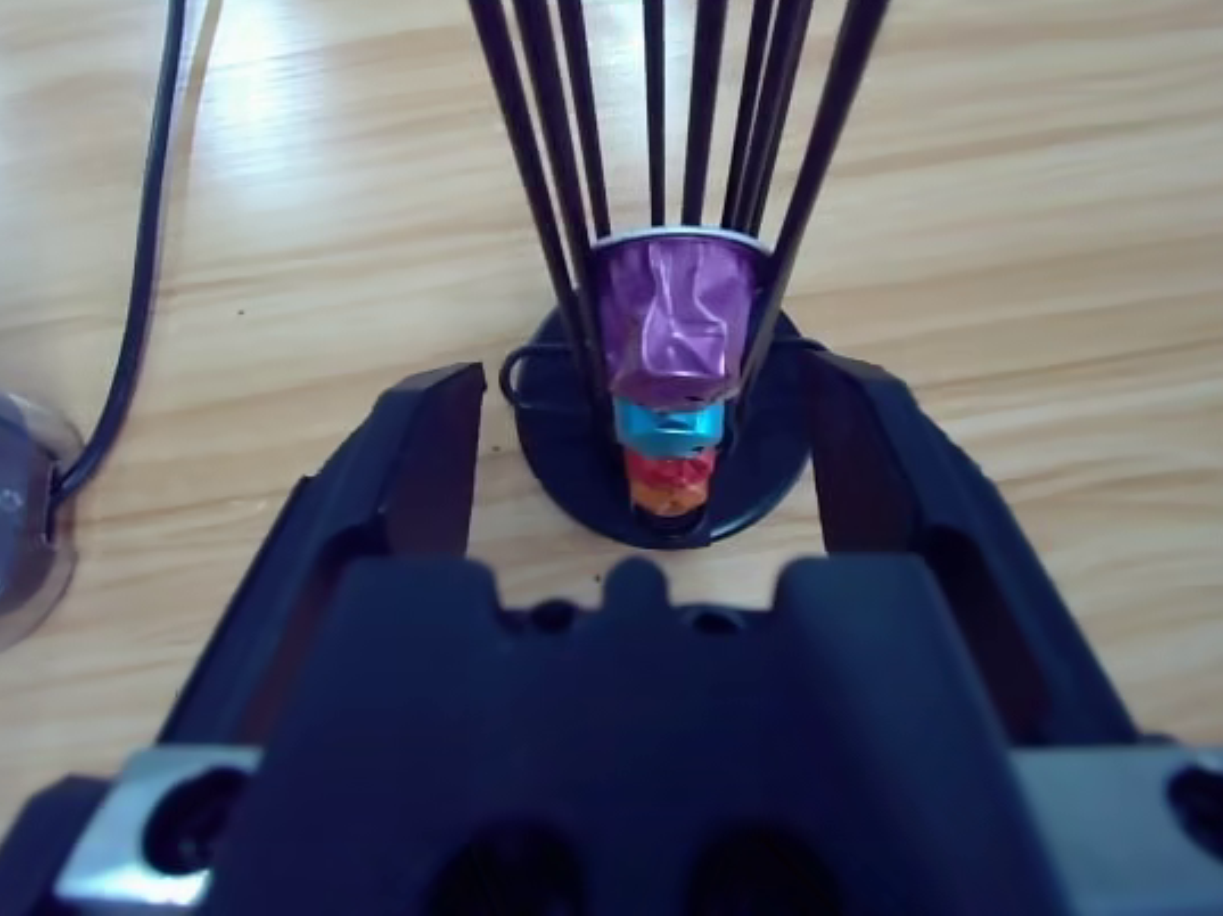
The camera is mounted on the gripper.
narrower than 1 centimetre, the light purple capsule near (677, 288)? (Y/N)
N
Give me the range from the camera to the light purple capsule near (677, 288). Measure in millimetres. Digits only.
111
